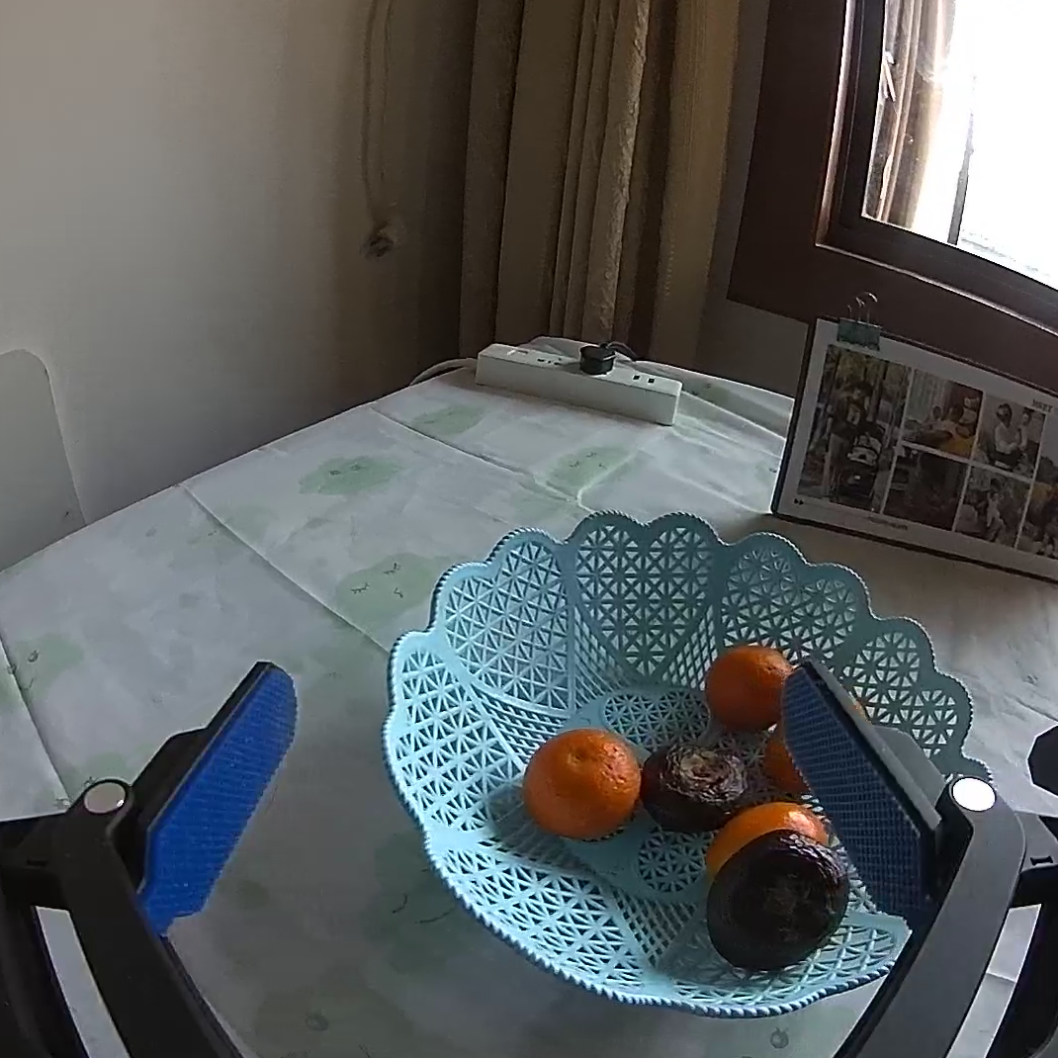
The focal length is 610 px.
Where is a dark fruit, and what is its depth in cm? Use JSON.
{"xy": [778, 897], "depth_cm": 12.9}
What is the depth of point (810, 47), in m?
0.61
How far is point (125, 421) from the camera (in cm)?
55.7
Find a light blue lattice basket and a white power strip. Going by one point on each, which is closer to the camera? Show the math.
Light blue lattice basket: at (608, 625), depth ≈ 26.8 cm
White power strip: at (526, 370), depth ≈ 53.8 cm
Depths: 26.8 < 53.8
Closer: light blue lattice basket
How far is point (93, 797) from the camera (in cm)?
6.1
